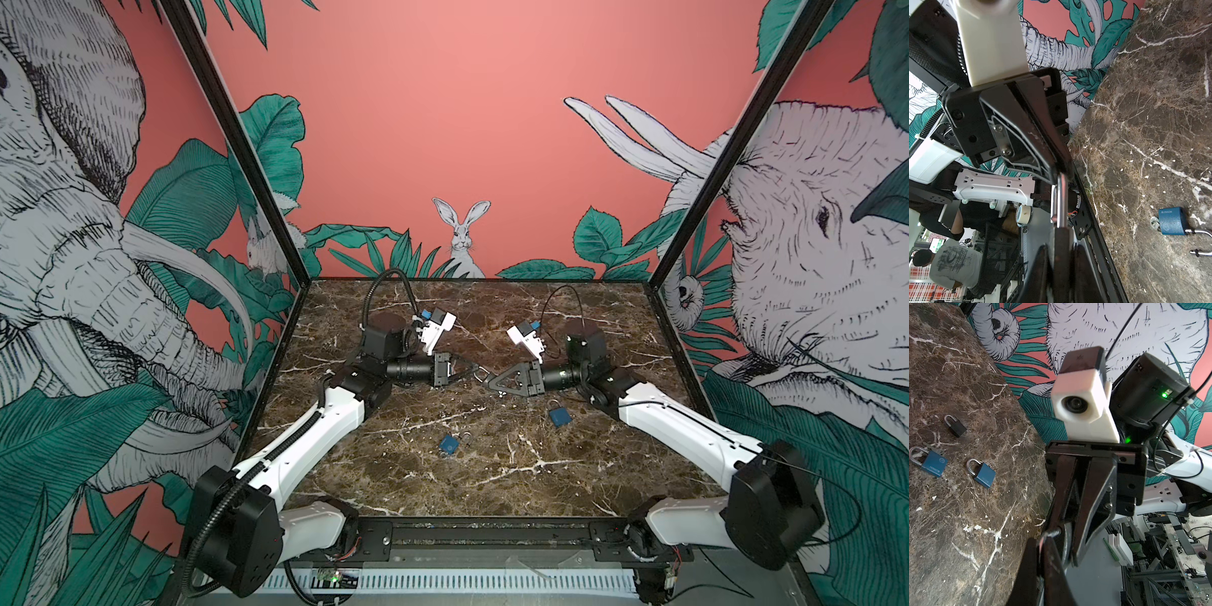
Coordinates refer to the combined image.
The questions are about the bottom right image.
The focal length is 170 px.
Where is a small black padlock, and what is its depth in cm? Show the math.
Location: (957, 426)
Edges: (946, 415), (962, 434)
Size in pixels = sqrt((962 - 946)^2 + (434 - 415)^2) = 25 px
True size ≈ 5.7 cm
Distance = focal length * true size / size in pixels = 170 * 5.7 / 25 = 38.8 cm
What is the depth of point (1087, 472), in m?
0.149
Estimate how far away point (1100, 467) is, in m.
0.148
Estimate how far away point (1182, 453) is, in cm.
27.5
